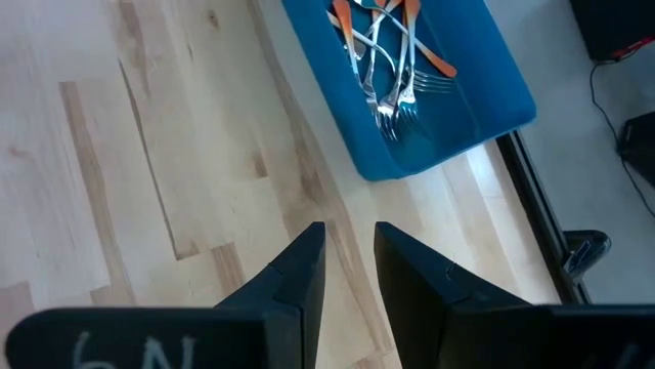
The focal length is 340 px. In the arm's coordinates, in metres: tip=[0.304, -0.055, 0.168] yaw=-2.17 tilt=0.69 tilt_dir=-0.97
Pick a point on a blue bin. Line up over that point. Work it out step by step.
Blue bin: at (481, 92)
Spot straight below the gripper: (276, 261)
Error right in the picture ≈ 0.215 m
Error up in the picture ≈ 0.185 m
Picture right, in the arm's axes = (cos(yaw), sin(yaw)) = (cos(-2.17), sin(-2.17)) = (-0.564, -0.826)
Picture up, in the arm's axes = (-sin(yaw), cos(yaw)) = (0.826, -0.564)
Move = error right × picture right + error up × picture up = 0.215 × (-0.564, -0.826) + 0.185 × (0.826, -0.564) = (0.032, -0.282) m
Goal = tip + move = (0.304, -0.055) + (0.032, -0.282) = (0.336, -0.337) m
Length of the move = √(0.032² + (-0.282)²) = 0.284 m
Lined up to begin with (within 0.02 m)? 0.284 ≥ 0.02, so no
